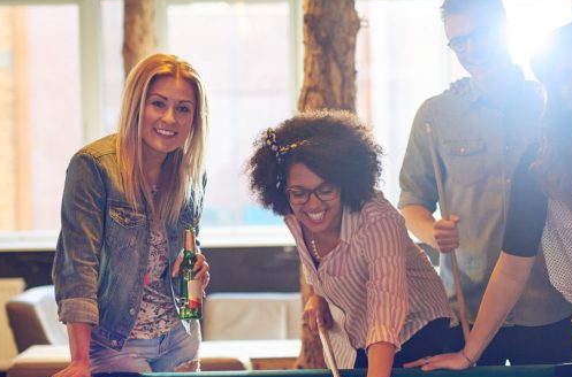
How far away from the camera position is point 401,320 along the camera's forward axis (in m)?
2.52

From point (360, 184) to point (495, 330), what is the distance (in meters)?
0.50

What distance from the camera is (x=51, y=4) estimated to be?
8.13 m

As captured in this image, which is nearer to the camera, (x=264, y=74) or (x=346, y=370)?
(x=346, y=370)

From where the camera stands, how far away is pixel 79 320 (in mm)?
2797

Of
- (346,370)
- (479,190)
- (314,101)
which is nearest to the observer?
(346,370)

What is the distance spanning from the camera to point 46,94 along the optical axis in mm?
8164

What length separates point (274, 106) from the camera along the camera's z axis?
8061mm

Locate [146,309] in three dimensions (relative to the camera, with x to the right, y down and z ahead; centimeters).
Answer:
(-37, 33, 299)

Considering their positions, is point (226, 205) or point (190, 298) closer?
point (190, 298)

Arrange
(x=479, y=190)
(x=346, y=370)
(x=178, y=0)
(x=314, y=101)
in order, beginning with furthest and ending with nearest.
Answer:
(x=178, y=0) > (x=314, y=101) > (x=479, y=190) > (x=346, y=370)

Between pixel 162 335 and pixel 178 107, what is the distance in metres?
0.62

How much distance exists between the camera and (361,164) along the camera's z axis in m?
2.66

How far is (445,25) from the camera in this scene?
10.2 feet

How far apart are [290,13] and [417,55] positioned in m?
0.96

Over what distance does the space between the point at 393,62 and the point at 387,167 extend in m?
0.77

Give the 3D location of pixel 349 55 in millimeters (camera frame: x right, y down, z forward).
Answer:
(265, -554, 4631)

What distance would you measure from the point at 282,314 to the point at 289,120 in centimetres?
426

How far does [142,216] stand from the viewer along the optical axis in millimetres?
2964

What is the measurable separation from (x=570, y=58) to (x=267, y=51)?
5569 millimetres

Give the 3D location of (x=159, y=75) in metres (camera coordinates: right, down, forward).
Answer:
(-0.33, -0.29, 2.90)

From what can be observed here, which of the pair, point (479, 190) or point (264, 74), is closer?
point (479, 190)

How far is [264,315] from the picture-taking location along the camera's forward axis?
6973 mm
